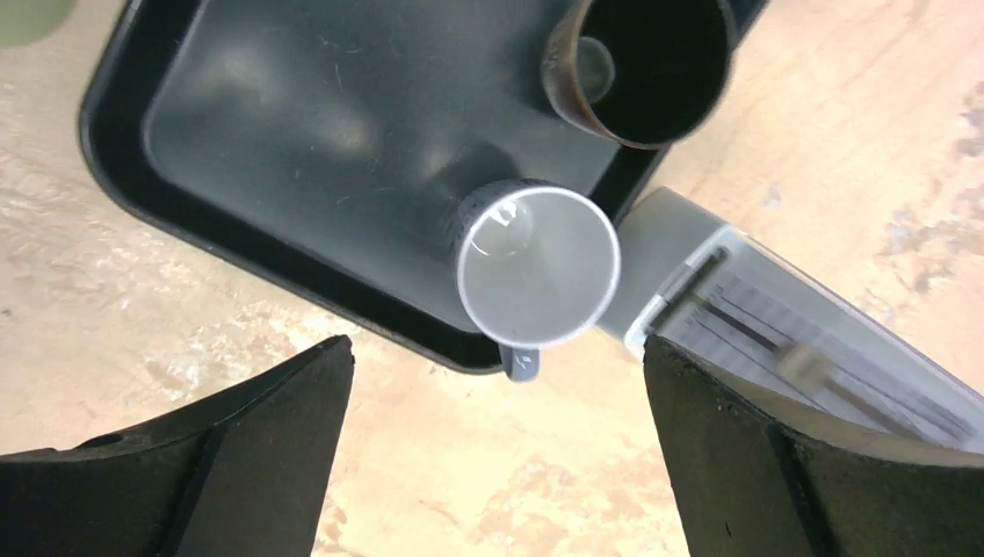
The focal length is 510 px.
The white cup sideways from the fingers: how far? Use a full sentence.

To be in line with the white cup, the fingertips should slide 2.0 centimeters to the right.

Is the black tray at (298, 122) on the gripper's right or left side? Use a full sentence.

To grasp the black tray, the jaws have to slide left.

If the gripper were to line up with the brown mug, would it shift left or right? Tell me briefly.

Measured against the claw, the brown mug lies right.

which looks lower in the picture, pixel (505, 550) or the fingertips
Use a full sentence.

Pixel (505, 550) is lower in the picture.

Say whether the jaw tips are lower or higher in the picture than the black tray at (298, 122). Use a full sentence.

The jaw tips are lower in the picture.

